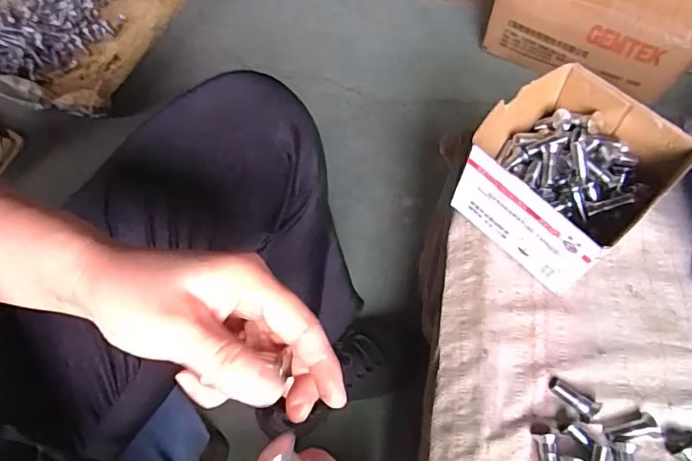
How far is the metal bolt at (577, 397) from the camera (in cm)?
38.5
